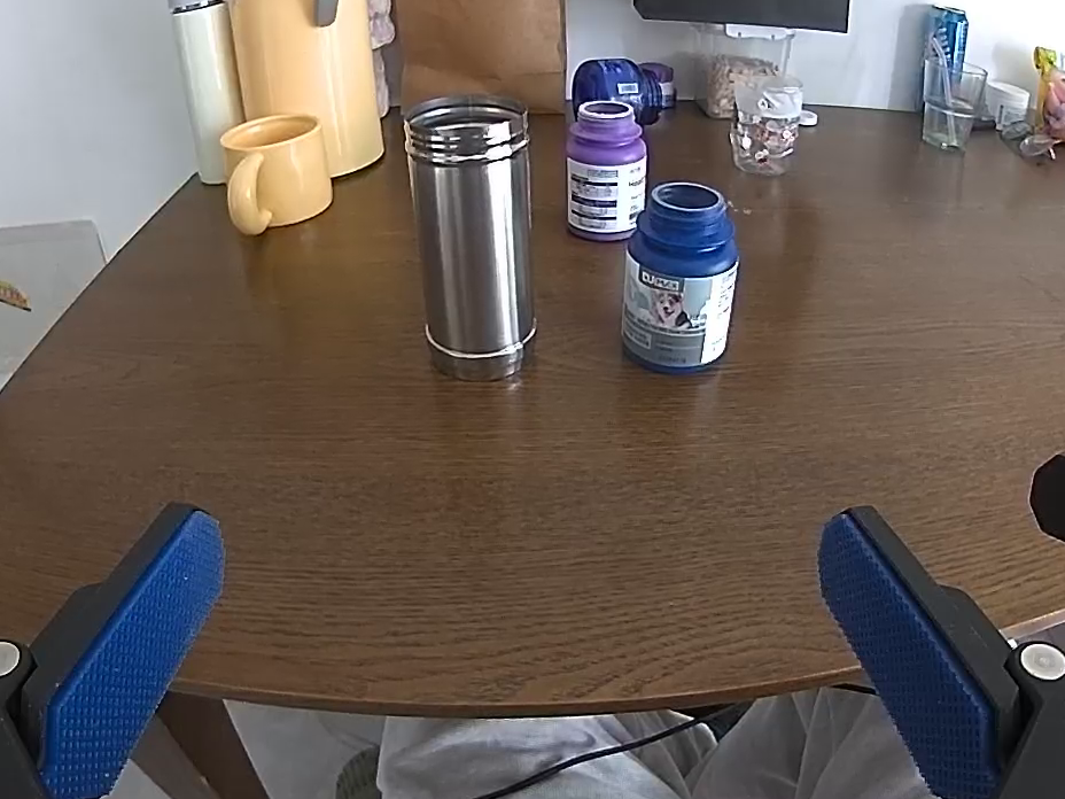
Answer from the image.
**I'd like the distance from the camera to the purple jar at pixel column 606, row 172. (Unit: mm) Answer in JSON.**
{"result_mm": 514}

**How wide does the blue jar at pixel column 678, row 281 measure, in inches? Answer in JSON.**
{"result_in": 2.4}

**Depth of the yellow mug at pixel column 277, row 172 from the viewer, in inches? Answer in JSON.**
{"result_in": 21.9}

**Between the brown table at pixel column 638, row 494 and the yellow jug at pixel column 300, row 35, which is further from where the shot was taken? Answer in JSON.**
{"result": "yellow jug"}

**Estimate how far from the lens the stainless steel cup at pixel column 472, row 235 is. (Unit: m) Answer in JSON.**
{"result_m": 0.360}

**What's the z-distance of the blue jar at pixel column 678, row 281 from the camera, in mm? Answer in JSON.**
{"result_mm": 366}

